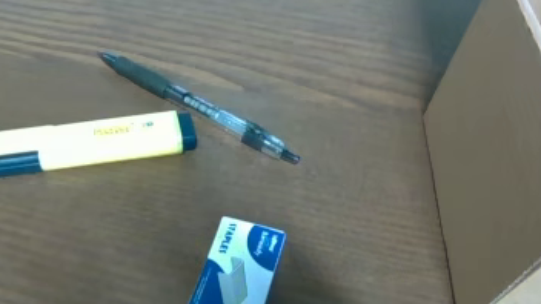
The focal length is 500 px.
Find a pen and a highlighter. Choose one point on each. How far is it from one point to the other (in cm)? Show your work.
Pen: pixel (254, 135), depth ≈ 27.9 cm
Highlighter: pixel (46, 148), depth ≈ 25.9 cm
Offset across the image ≈ 11.0 cm
Depth offset = 27.9 - 25.9 = 2.0 cm
Total distance = sqrt(offset across the image^2 + depth offset^2) = sqrt(11.0^2 + 2.0^2) = 11.2 cm
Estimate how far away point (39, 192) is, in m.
0.26
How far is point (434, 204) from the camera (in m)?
0.26
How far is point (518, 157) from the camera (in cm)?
18.7
